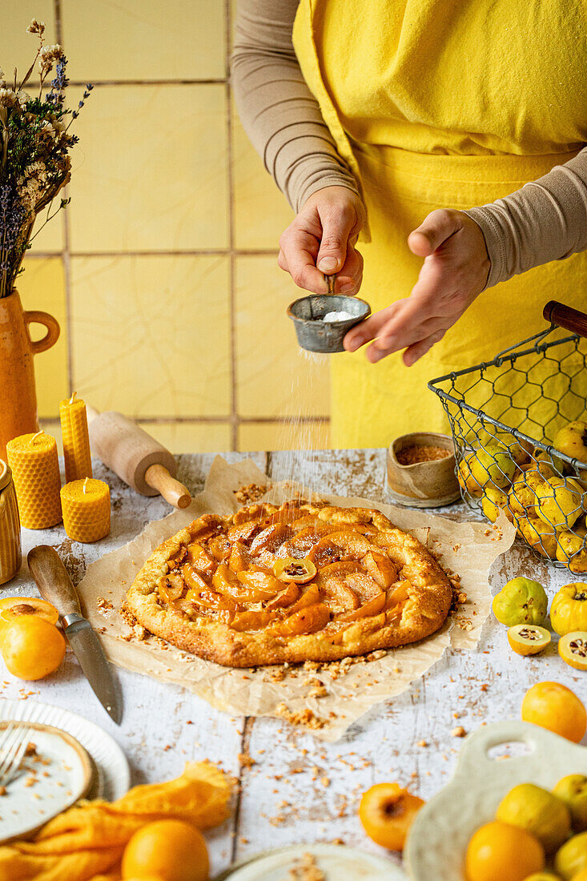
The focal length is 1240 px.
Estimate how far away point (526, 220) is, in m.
1.151
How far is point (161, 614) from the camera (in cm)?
106.9
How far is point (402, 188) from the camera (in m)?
1.319
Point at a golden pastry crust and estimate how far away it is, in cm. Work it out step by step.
Position in the image: (290, 587)
Endpoints: (129, 589), (448, 584)
Size in pixels = √((448 - 129)² + (589 - 584)²) = 319 px
True size ≈ 28.7 cm
Distance from the camera = focal length · true size / size in pixels = 1240 · 28.7 / 319 = 111.6 cm
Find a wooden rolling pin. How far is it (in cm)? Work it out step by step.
Position in the image: (136, 456)
Endpoints: (86, 408), (187, 504)
Size in pixels = √((187 - 86)² + (504 - 408)²) = 139 px
True size ≈ 14.4 cm
Distance from the camera = focal length · true size / size in pixels = 1240 · 14.4 / 139 = 128.5 cm
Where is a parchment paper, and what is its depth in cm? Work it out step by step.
Position in the image: (296, 681)
Endpoints: (92, 622), (490, 605)
Size in pixels = √((490 - 92)² + (622 - 605)²) = 398 px
True size ≈ 33.8 cm
Distance from the camera = focal length · true size / size in pixels = 1240 · 33.8 / 398 = 105.3 cm
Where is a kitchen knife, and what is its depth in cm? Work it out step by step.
Position in the image: (76, 625)
Endpoints: (37, 546), (120, 722)
Size in pixels = √((120 - 37)² + (722 - 546)²) = 195 px
True size ≈ 16.6 cm
Distance from the camera = focal length · true size / size in pixels = 1240 · 16.6 / 195 = 105.6 cm
